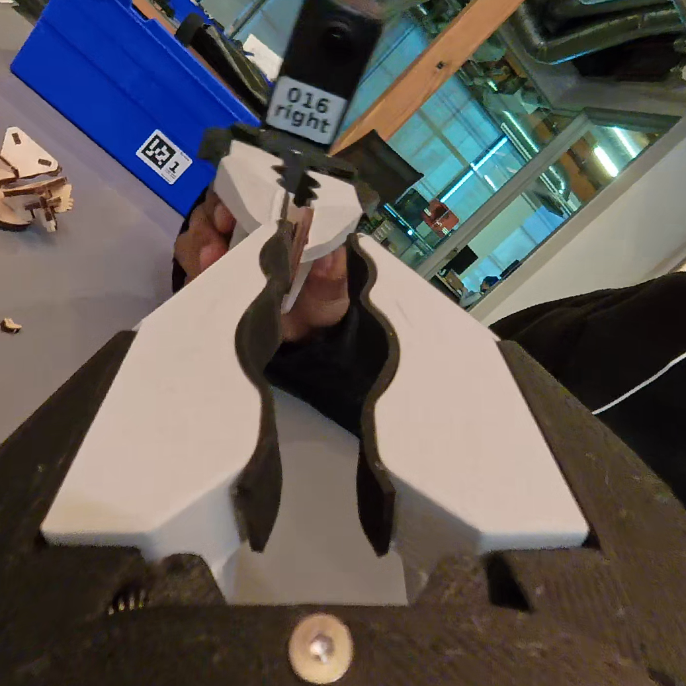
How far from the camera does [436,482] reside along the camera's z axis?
0.073 meters

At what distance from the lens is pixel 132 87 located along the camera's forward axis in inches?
16.43

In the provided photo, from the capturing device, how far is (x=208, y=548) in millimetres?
71

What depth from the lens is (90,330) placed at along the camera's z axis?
0.824ft

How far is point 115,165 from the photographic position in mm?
439

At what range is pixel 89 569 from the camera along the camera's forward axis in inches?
2.47

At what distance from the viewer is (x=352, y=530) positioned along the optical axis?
315mm

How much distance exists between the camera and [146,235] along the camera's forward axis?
387 mm

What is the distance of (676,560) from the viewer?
0.066 m
